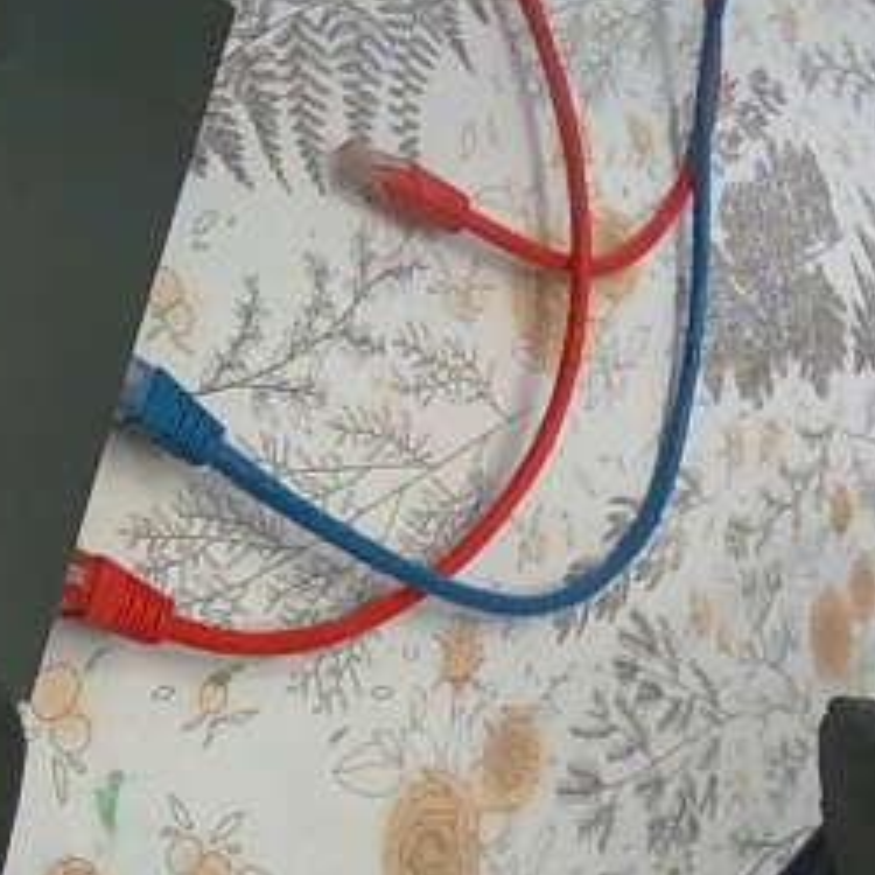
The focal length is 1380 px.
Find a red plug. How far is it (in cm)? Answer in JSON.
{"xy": [397, 187], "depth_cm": 35.9}
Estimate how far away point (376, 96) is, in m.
0.371
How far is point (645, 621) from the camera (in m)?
0.461
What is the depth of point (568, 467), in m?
0.430
